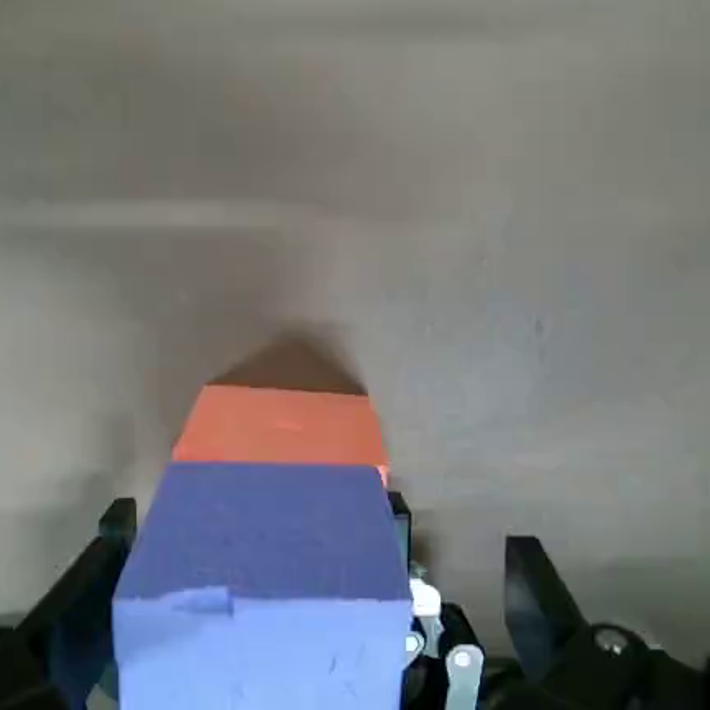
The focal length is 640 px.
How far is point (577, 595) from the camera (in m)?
0.27
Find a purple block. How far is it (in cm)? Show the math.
Location: (262, 595)
Edge pixels: (119, 586), (408, 586)
Size in the image = 408 - 119 = 289 px
Physical size ≈ 5.2 cm
Distance from the camera = focal length × physical size / size in the image = 640 × 5.2 / 289 = 11.5 cm
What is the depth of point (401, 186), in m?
0.23
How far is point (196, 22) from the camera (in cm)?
20.9
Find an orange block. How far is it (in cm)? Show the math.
Location: (235, 423)
Edge pixels: (189, 418), (382, 439)
Size in the image = √((382 - 189)² + (439 - 418)²) = 194 px
Physical size ≈ 6.0 cm
Distance from the camera = focal length × physical size / size in the image = 640 × 6.0 / 194 = 19.8 cm
